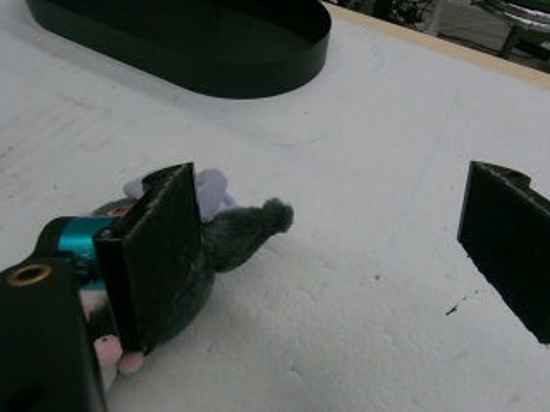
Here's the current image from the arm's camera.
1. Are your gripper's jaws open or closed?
open
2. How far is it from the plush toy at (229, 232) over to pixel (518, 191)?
4.0 inches
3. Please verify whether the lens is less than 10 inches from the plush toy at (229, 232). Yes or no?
Yes
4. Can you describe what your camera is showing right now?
Two black gripper fingers are spread apart over a white surface, with a grey plush toy partly hidden behind the left finger and a black, round-ended tray farther back.
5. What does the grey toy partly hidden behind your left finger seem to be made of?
soft, fuzzy plush fabric
